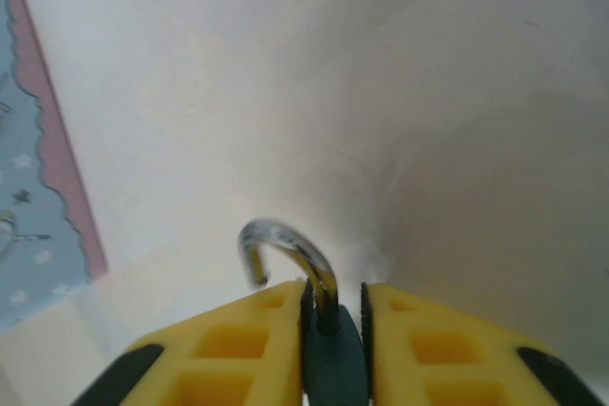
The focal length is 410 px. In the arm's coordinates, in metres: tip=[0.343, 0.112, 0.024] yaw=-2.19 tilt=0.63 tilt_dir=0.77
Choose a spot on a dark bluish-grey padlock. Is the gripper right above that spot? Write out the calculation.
Dark bluish-grey padlock: at (335, 359)
Going straight down, the gripper lands at: (365, 275)
Gap right in the image ≈ 0.010 m (measured in the arm's xy plane; from this camera angle, the point appears left of the landing spot)
Gap up in the image ≈ 0.003 m
Image right, in the arm's axes = (cos(yaw), sin(yaw)) = (cos(-2.19), sin(-2.19)) = (-0.580, -0.814)
Image up, in the arm's axes = (-sin(yaw), cos(yaw)) = (0.814, -0.580)
Move = gap right × image right + gap up × image up = 0.010 × (-0.580, -0.814) + 0.003 × (0.814, -0.580) = (-0.003, -0.010) m
Goal = tip + move = (0.343, 0.112) + (-0.003, -0.010) = (0.340, 0.102) m
Distance to move = √((-0.003)² + (-0.010)²) = 0.010 m
Lined up (within 0.02 m)? 0.010 < 0.02, so yes
